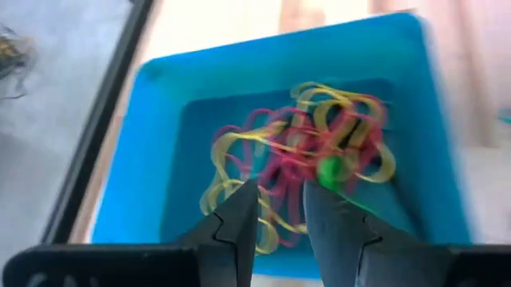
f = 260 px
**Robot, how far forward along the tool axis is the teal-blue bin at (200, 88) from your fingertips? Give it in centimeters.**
19 cm

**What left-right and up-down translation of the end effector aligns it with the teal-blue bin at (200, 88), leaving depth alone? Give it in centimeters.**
Left: 7 cm / up: 2 cm

